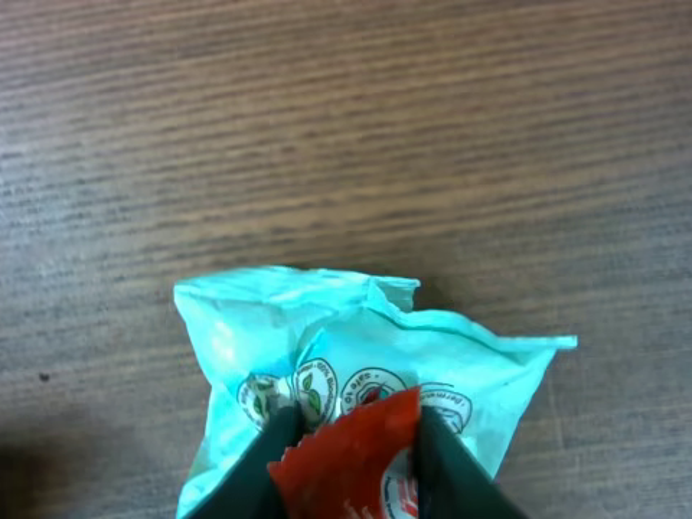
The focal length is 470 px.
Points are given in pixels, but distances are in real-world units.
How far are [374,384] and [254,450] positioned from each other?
0.025 m

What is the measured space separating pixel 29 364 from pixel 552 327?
0.432ft

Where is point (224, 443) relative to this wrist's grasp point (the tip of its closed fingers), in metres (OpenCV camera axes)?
(-0.027, 0.003, 0.002)

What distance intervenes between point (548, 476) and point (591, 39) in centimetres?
11.2

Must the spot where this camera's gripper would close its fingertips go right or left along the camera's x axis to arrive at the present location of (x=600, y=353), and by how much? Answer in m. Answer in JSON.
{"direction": "right", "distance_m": 0.063}

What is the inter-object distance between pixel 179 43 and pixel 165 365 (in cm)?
8.0

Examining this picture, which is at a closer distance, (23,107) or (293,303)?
(293,303)

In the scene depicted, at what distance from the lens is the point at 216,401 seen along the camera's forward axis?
99mm

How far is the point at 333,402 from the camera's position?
0.086 metres

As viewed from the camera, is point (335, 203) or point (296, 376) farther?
point (335, 203)

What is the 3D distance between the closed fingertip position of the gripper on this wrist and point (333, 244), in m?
0.044

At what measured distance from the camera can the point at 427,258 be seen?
0.383ft

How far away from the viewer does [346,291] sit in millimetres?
97

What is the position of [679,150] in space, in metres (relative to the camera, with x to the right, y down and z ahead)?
(0.085, -0.028, 0.116)

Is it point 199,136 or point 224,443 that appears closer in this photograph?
point 224,443

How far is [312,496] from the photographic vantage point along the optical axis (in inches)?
2.77

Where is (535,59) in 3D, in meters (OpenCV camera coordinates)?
(0.048, -0.050, 0.116)

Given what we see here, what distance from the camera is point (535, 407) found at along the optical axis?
0.117m

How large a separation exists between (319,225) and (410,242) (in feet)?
0.076

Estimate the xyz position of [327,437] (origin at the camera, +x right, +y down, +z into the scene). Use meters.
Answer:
(-0.003, 0.028, 0.073)

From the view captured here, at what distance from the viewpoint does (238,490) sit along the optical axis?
62 mm

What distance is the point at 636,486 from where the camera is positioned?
11.7cm

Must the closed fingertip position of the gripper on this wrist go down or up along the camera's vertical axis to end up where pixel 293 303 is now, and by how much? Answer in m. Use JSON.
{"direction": "up", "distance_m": 0.026}

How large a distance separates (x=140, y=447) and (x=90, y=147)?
0.249 feet

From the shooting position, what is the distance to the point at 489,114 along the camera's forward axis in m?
0.116
